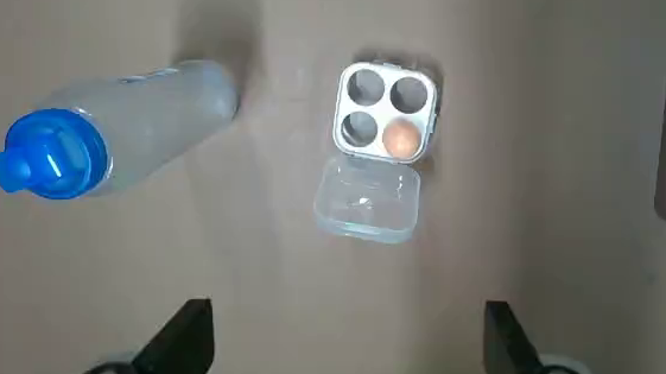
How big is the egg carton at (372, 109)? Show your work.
True size ≈ 10.9 cm
Endpoints: (336, 105), (435, 118)
Size in pixels = √((435 - 336)² + (118 - 105)²) = 100 px
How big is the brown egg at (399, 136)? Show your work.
True size ≈ 4.2 cm
Endpoints: (387, 125), (415, 152)
Size in pixels = √((415 - 387)² + (152 - 125)²) = 39 px
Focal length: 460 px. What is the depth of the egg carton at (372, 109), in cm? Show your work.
Depth = focal length × true size / size in pixels = 460 × 10.9 / 100 = 50.1 cm
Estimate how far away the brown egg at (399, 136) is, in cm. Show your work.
Depth = focal length × true size / size in pixels = 460 × 4.2 / 39 = 49.5 cm
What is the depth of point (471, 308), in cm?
59.7
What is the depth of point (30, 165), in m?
0.294
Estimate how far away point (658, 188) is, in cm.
53.7
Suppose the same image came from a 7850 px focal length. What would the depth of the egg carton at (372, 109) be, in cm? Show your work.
Depth = focal length × true size / size in pixels = 7850 × 10.9 / 100 = 855.6 cm
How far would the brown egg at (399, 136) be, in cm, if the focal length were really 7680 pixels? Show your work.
Depth = focal length × true size / size in pixels = 7680 × 4.2 / 39 = 827.1 cm
